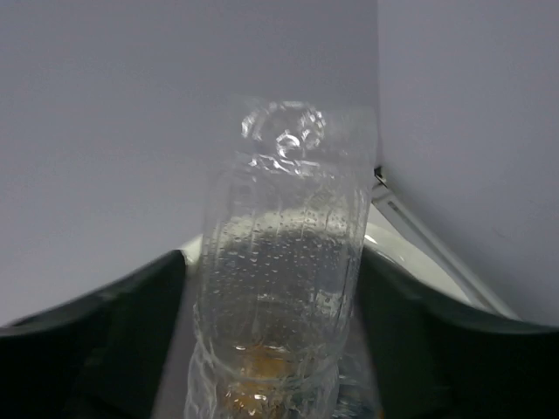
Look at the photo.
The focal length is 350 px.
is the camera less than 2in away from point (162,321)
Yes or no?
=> no
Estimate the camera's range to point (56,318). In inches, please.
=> ~3.1in
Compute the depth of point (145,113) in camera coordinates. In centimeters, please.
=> ~41.6cm
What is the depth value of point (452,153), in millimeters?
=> ~425mm
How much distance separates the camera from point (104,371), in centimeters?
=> ~8.1cm
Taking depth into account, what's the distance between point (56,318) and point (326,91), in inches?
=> ~18.9in
